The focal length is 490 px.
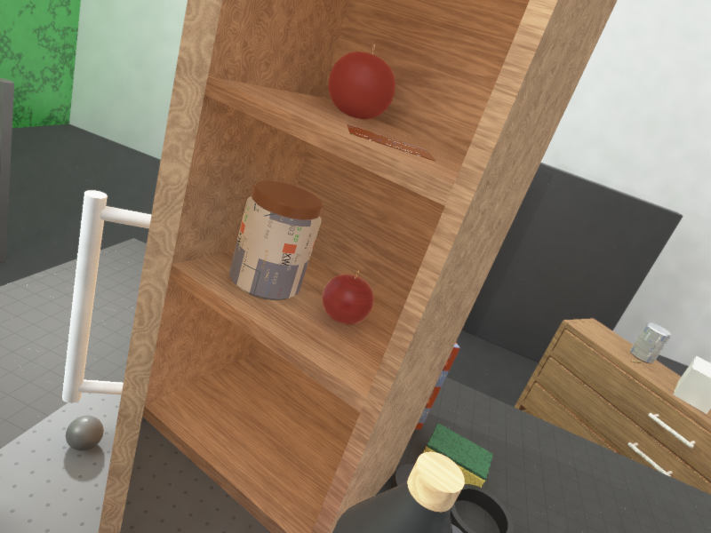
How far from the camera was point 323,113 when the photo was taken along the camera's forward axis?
0.52 m

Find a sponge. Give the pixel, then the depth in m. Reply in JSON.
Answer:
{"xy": [461, 454], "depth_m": 0.736}

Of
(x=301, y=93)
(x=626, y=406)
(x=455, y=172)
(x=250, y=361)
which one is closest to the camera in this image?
(x=455, y=172)

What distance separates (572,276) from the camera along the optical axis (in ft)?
8.05

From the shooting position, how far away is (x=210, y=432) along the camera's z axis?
0.65 metres

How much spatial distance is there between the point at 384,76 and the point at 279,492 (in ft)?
1.64

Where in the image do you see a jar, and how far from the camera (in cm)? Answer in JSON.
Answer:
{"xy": [275, 240], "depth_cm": 53.4}

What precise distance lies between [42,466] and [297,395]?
34.0 cm

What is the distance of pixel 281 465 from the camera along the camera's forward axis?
63.9 cm

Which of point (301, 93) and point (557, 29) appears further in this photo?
point (301, 93)

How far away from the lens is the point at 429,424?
2.762ft

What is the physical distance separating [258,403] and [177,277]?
252 millimetres

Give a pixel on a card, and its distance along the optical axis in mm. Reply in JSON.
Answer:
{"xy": [389, 142], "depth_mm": 475}

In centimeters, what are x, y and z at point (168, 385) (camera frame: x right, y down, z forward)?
(-25.7, 16.4, 67.9)

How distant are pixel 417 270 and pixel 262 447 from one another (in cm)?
31.1

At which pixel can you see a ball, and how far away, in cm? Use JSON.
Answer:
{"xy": [84, 433], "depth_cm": 57.0}

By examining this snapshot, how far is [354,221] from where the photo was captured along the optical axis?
0.67 meters

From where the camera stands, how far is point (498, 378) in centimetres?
235.0

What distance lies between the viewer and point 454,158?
1.735ft

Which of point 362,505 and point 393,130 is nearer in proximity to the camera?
point 362,505

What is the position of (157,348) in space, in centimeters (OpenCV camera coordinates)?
(-24.9, 10.4, 62.4)
